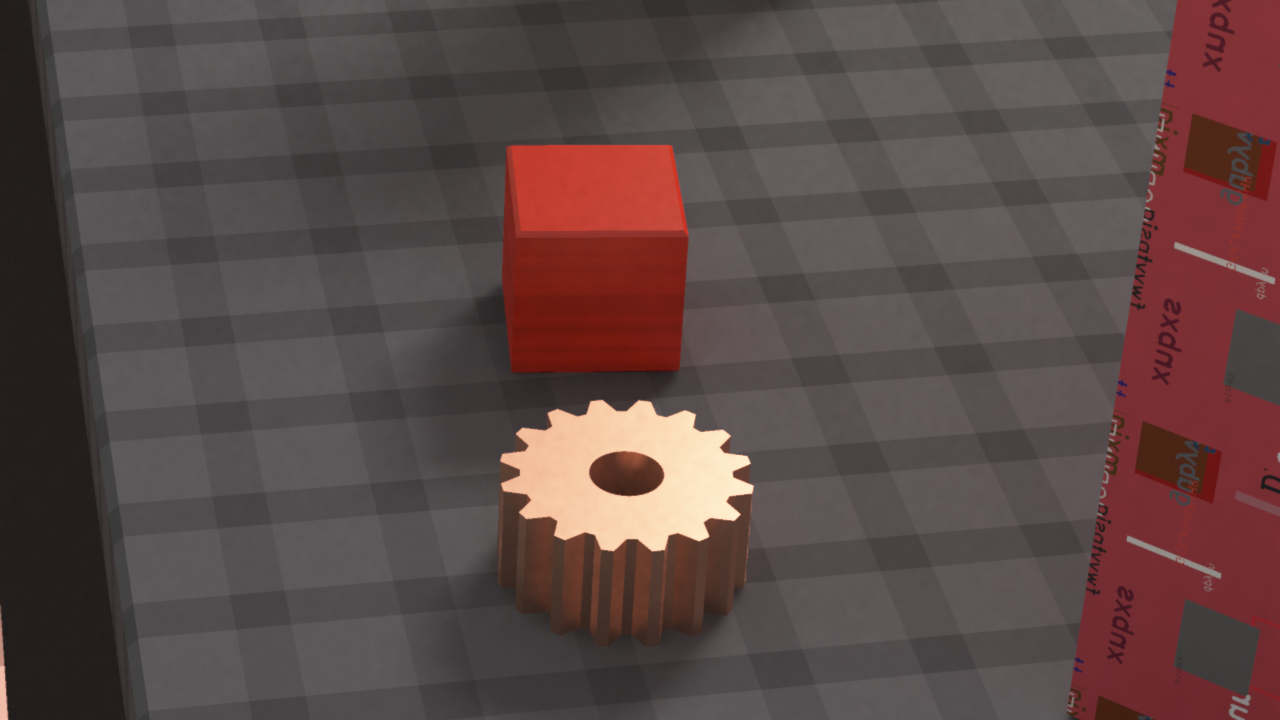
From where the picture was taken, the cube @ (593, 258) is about 26.5 inches away.
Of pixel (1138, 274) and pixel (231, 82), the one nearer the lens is pixel (1138, 274).
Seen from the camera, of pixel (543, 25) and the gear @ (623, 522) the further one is pixel (543, 25).
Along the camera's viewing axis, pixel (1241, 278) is 21.6 inches out.
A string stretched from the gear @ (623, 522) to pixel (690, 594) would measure 0.7 inches.
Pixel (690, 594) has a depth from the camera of 24.4 inches.
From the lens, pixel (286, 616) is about 24.5 inches away.
